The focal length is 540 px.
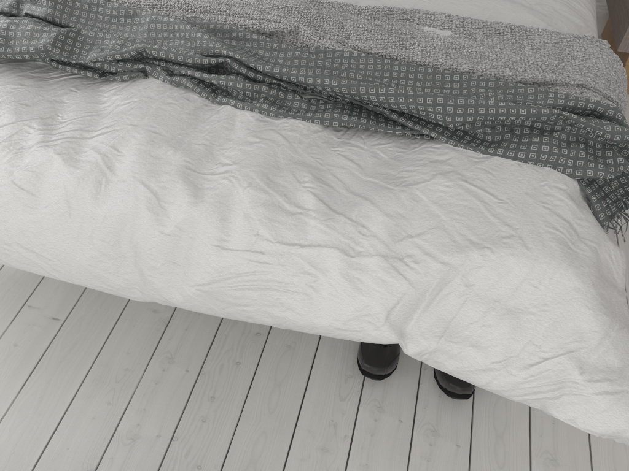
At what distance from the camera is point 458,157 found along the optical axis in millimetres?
1237

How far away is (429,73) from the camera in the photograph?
54.7 inches

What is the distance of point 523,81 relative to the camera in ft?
4.53

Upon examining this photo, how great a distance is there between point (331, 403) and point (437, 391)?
0.28m

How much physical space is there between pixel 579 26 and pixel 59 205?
5.31 feet

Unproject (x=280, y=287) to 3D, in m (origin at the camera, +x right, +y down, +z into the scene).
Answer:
(-0.07, 0.11, 1.13)

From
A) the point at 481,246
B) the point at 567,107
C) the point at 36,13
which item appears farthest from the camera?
the point at 36,13

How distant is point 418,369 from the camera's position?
4.85 feet

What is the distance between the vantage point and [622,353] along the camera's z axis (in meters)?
1.06

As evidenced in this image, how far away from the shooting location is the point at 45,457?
4.30 ft

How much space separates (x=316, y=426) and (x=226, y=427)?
22 cm

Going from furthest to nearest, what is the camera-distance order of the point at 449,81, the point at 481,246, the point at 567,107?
the point at 449,81
the point at 567,107
the point at 481,246

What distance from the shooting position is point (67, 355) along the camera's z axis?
1.49 m

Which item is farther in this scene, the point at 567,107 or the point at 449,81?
the point at 449,81

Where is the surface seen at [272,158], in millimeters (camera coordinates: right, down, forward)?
(-96, -176, 1242)

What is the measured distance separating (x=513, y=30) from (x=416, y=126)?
0.51 metres

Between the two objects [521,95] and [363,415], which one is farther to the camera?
[363,415]

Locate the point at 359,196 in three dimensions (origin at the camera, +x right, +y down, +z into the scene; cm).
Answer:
(10, -8, 119)

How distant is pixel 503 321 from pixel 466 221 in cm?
21

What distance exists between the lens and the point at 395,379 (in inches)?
57.3

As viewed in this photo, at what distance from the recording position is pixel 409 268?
43.0 inches

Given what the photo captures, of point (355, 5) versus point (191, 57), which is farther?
point (355, 5)

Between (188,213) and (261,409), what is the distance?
1.84 ft
